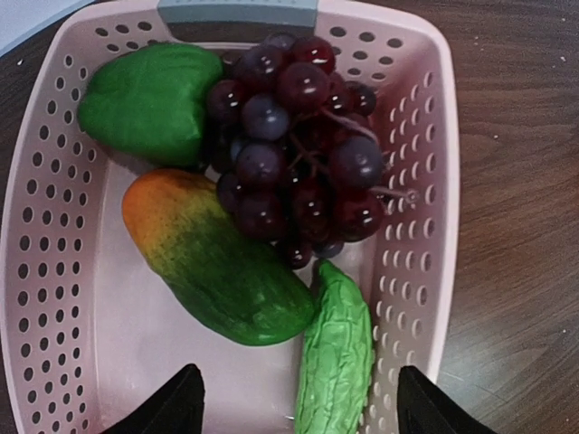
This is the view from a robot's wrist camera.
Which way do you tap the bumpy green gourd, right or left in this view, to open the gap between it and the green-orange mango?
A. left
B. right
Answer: B.
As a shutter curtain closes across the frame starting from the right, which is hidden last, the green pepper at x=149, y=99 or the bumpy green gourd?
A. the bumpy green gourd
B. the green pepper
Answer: B.
